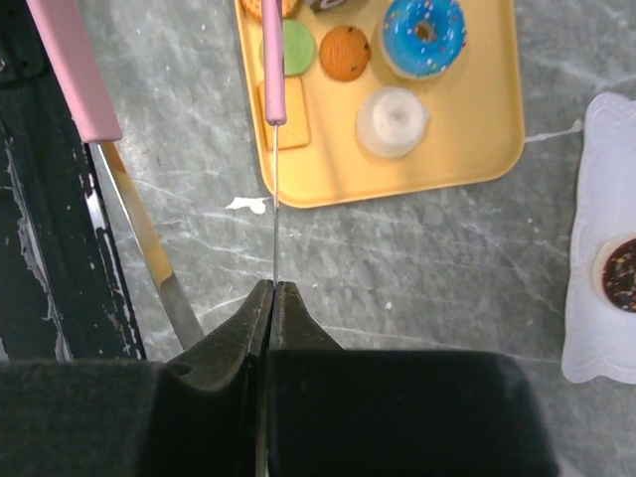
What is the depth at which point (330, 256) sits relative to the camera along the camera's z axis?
382 mm

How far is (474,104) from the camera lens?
14.64 inches

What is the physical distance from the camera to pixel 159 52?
1.147ft

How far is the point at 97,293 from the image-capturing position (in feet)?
1.209

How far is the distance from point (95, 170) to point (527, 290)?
0.396 meters

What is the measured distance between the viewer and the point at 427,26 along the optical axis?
1.118 feet

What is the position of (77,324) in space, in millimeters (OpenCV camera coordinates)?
(-214, 76, 369)

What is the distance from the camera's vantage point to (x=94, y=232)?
363mm

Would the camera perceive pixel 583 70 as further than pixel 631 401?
No

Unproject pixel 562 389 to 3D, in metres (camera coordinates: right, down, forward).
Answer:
(0.228, 0.141, 0.414)

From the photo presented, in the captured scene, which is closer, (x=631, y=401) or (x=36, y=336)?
(x=36, y=336)

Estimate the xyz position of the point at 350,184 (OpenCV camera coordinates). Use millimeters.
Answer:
(27, -46, 371)

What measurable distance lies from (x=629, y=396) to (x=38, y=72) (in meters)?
0.600

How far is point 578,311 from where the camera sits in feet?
1.272

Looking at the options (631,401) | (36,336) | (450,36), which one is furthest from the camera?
(631,401)

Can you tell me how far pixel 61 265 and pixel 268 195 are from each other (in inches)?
7.53

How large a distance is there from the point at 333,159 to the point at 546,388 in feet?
0.954

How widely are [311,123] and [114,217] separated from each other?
188 mm

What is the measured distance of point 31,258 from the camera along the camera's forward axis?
0.358 m

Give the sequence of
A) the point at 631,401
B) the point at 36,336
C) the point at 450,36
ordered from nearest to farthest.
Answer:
1. the point at 450,36
2. the point at 36,336
3. the point at 631,401

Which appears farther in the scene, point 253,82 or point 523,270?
point 523,270

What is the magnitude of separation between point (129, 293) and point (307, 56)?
254mm

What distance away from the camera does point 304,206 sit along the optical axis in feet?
1.183
